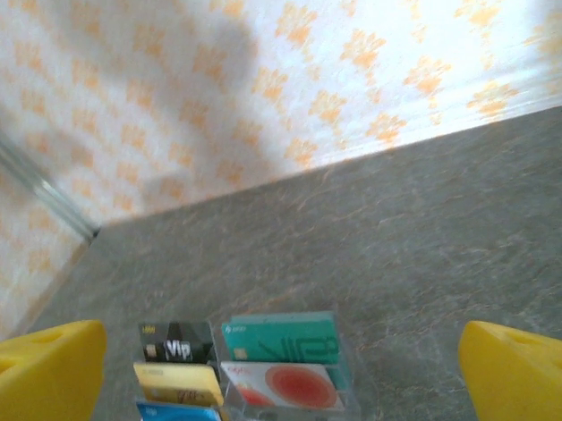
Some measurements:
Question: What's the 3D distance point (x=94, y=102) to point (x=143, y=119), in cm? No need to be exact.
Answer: 9 cm

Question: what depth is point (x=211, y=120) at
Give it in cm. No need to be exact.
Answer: 58 cm

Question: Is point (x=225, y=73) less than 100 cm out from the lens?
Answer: Yep

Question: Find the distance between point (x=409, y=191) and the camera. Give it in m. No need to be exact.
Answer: 0.46 m

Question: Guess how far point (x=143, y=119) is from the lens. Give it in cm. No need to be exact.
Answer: 61 cm

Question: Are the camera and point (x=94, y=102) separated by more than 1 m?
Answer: Nope

